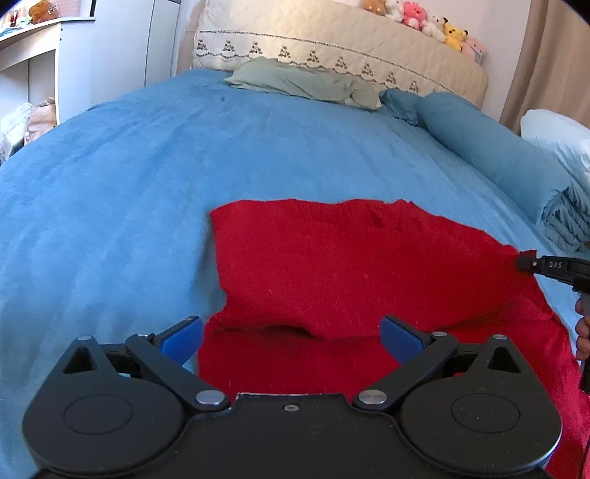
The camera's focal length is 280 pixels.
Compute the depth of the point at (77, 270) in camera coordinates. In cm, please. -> 17.8
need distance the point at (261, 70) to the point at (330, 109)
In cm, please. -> 40.1
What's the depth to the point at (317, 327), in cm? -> 17.2
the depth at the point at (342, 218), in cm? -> 29.5
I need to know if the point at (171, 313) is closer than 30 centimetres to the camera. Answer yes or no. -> yes
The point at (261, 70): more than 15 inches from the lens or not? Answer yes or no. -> yes
